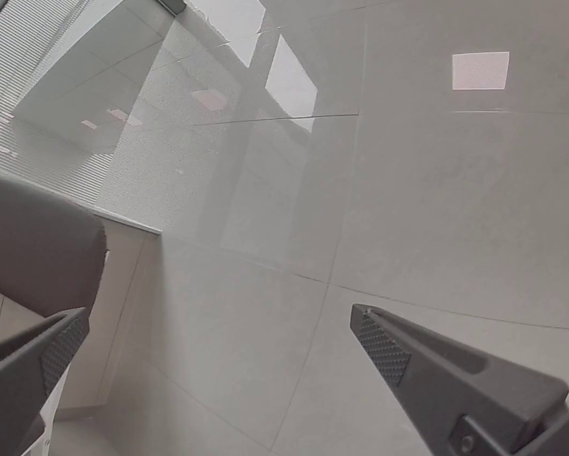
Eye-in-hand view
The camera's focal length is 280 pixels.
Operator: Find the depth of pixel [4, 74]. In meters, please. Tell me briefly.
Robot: Roughly 0.580 meters.
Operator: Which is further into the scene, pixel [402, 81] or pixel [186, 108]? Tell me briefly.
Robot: Looks like pixel [186, 108].
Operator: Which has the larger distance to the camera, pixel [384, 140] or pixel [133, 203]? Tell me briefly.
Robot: That would be pixel [133, 203].
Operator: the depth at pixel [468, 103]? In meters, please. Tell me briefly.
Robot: Maybe 0.524 meters.
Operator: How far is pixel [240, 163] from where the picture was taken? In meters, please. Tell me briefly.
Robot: Pixel [240, 163] sits about 0.770 meters away.
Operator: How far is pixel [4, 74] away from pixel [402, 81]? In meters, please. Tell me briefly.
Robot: 1.328 meters
